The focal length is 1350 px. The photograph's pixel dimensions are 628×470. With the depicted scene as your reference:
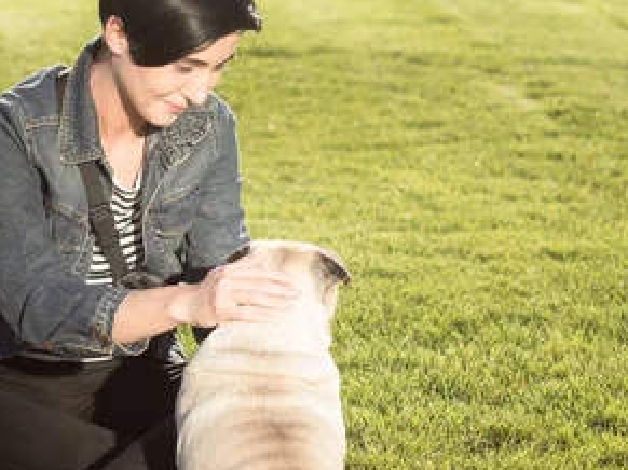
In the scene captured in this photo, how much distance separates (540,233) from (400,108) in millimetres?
3166

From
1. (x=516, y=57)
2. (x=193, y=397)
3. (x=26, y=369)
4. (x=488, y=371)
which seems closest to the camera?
(x=193, y=397)

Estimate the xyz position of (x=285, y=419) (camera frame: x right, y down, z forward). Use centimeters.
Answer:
(-7, 46, 338)

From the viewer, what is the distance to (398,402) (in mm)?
5006

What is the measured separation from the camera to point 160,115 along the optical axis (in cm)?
378

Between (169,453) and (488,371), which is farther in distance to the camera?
(488,371)

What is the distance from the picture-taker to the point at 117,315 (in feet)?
12.1

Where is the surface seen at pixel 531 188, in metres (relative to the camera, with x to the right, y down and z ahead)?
(1.26, -0.27, 7.99)

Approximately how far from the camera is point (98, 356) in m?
4.24

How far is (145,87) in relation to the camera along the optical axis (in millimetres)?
3714

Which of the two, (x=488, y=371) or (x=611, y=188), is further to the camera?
(x=611, y=188)

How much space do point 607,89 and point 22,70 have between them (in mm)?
4712

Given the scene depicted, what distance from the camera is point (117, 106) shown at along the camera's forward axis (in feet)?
13.2

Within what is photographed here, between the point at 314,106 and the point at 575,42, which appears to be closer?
the point at 314,106

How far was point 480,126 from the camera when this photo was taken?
953cm

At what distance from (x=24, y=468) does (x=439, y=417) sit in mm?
1531

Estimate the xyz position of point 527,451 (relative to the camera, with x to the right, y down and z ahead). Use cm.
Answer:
(71, 72, 458)

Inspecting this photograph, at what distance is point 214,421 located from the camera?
3.41m

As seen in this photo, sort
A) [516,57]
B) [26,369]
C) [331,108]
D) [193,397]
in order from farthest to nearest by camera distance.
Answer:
[516,57], [331,108], [26,369], [193,397]

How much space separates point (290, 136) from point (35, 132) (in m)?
5.36

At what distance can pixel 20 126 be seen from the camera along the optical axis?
3.93 metres

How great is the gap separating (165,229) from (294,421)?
1037mm

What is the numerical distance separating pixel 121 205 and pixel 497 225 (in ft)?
11.6
